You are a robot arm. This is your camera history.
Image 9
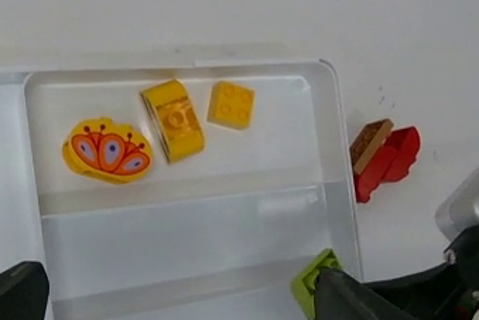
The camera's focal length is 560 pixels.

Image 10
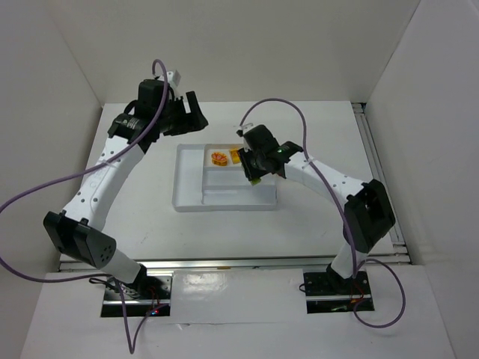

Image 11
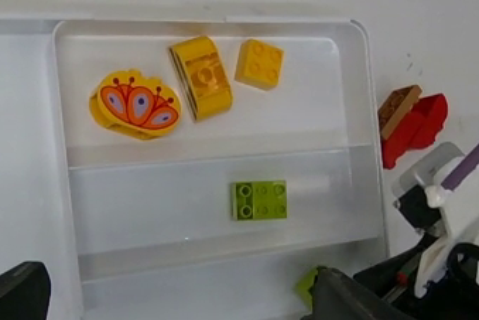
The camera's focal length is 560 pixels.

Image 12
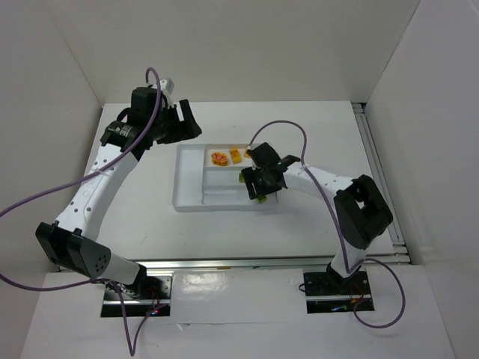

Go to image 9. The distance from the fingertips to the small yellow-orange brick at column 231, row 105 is 32.6 centimeters.
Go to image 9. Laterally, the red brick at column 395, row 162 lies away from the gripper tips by 18.6 centimeters to the right.
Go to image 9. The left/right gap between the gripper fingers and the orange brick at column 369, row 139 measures 16.4 centimeters to the right.
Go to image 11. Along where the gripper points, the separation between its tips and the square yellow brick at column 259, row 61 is 29.8 centimeters.
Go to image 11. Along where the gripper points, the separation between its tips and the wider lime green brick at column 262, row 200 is 21.4 centimeters.
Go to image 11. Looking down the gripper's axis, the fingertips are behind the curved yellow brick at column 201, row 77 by 27.6 centimeters.
